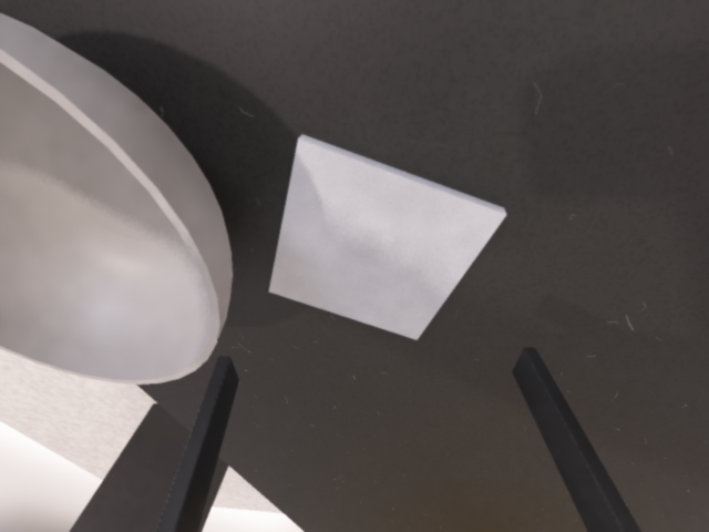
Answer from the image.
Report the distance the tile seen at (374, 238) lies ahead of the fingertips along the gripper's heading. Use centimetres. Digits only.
5.1
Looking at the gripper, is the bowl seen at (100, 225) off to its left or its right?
left
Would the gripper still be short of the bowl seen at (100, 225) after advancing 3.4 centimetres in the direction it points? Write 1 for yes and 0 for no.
1
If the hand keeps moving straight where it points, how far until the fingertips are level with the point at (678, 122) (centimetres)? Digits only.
3.8
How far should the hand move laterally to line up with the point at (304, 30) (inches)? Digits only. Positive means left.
0.9
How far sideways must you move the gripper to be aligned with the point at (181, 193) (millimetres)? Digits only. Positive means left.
55
